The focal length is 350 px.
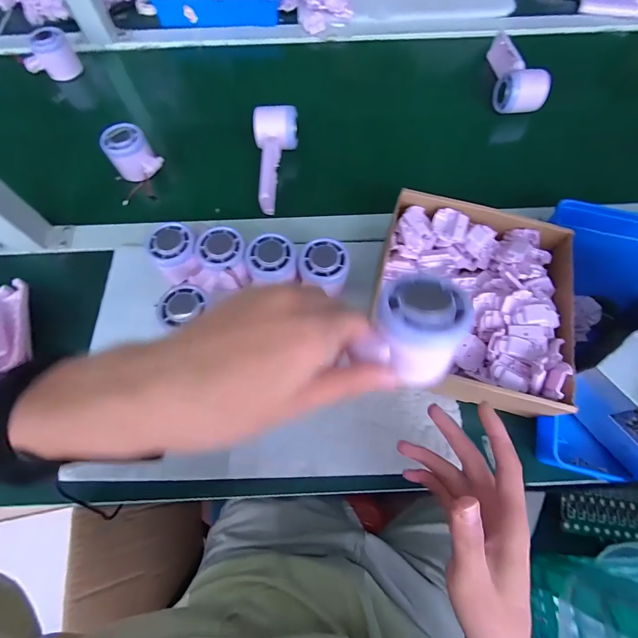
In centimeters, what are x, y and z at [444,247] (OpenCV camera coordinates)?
(14.3, -8.1, 39.6)

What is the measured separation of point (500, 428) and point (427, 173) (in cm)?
129.1

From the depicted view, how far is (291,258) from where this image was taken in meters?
0.379

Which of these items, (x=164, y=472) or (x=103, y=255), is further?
(x=103, y=255)

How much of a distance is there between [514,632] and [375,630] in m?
0.204

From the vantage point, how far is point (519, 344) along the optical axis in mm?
341

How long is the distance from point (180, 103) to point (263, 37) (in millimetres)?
241

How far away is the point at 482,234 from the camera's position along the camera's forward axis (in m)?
0.381

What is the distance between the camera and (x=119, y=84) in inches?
27.24

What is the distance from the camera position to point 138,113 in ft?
2.399

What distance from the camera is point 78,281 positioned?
0.438m

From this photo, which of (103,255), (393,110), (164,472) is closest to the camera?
(164,472)

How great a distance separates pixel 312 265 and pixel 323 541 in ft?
1.174

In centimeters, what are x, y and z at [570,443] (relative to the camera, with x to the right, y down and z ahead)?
(25.7, 12.7, 35.5)

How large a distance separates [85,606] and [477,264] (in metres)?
0.583

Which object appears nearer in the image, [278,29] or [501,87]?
[501,87]

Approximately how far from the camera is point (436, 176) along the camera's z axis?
133.2cm

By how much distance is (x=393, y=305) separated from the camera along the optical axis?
0.204 meters

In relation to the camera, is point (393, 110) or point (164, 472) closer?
point (164, 472)

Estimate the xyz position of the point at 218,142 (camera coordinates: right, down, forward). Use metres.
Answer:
(-0.244, -0.428, 0.844)

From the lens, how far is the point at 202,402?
0.158m

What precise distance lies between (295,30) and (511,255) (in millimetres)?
591

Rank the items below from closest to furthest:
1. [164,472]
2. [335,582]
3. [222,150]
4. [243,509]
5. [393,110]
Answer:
[164,472]
[335,582]
[243,509]
[222,150]
[393,110]
